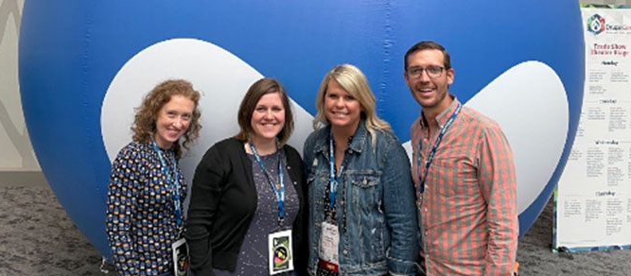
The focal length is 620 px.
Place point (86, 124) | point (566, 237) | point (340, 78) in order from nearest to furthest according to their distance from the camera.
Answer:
point (340, 78) → point (86, 124) → point (566, 237)

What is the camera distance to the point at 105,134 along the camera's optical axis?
1806 mm

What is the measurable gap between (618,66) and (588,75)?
0.16 m

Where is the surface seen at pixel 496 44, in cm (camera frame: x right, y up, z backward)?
(51, 26, -174)

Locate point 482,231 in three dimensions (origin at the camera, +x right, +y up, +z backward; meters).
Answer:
(0.38, -0.21, -1.39)

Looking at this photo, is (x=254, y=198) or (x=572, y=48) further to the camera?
(x=572, y=48)

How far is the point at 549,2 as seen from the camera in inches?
74.4

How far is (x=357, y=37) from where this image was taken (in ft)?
5.32

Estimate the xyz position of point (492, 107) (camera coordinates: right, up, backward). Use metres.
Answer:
(0.50, 0.09, -1.75)

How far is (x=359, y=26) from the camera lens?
1.62 metres

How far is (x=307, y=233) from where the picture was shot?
1.58m

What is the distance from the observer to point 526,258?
119 inches

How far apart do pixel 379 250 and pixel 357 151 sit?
0.24 m

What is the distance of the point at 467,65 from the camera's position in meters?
1.71

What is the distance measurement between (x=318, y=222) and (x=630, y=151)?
2297mm

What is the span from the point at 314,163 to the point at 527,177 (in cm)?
76

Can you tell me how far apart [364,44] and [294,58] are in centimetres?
19

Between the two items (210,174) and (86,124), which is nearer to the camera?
(210,174)

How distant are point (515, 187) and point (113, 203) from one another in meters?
0.94

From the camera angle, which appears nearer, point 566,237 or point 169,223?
point 169,223

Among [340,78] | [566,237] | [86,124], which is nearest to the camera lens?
[340,78]

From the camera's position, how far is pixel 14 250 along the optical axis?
10.2 feet

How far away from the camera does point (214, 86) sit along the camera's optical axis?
65.2 inches
